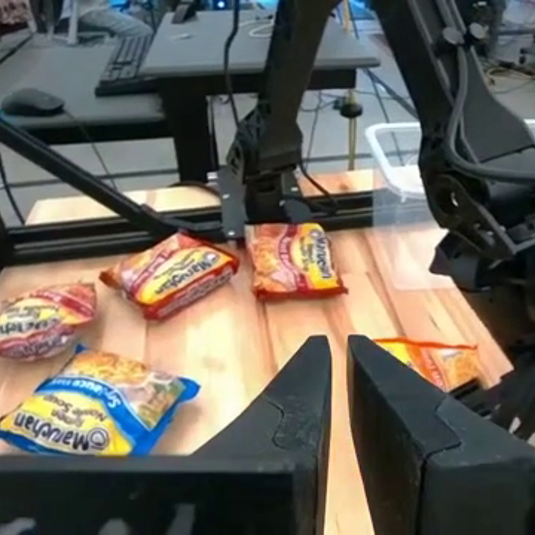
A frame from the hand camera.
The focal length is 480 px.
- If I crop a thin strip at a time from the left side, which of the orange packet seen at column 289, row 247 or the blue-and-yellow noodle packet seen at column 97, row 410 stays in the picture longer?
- The orange packet.
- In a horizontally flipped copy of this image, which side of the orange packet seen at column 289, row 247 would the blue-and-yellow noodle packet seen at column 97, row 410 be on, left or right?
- Right.
